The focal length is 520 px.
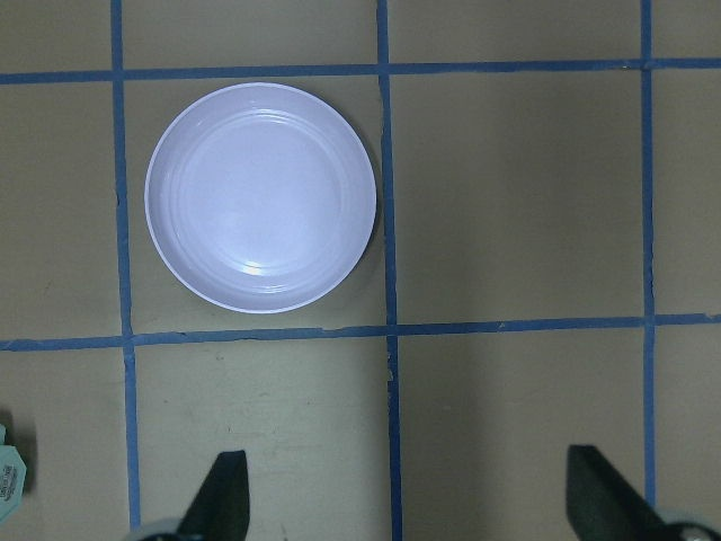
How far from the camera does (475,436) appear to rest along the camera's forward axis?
0.493 metres

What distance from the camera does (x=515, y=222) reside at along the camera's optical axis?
0.490 metres

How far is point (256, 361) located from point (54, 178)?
25.1cm

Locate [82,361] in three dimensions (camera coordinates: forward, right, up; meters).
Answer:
(0.483, -0.260, -0.082)

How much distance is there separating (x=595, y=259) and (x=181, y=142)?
1.297 feet

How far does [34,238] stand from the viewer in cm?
48.0

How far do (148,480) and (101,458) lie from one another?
0.156ft

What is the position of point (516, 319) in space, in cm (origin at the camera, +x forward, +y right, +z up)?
(49.2, 14.4, -4.4)

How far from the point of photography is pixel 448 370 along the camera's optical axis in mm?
491

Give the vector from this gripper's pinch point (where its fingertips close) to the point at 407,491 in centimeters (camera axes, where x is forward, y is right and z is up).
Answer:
(33.2, 2.9, -14.9)

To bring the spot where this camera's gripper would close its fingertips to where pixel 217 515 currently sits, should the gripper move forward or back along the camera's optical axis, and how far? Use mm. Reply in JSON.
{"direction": "back", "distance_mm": 41}

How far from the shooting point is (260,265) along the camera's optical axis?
1.572 ft

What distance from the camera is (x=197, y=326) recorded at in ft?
1.591

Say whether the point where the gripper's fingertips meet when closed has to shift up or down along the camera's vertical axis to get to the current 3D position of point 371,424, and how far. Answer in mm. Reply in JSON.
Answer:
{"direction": "down", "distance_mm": 85}

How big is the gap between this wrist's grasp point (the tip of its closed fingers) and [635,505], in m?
0.066

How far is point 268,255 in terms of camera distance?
479mm

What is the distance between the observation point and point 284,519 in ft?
1.609

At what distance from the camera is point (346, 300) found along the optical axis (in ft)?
1.601

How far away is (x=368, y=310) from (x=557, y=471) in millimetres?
236

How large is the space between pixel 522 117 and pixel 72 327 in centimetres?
46.1

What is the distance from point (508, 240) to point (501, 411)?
0.531ft

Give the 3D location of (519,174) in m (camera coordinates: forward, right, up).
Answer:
(0.490, 0.146, 0.092)
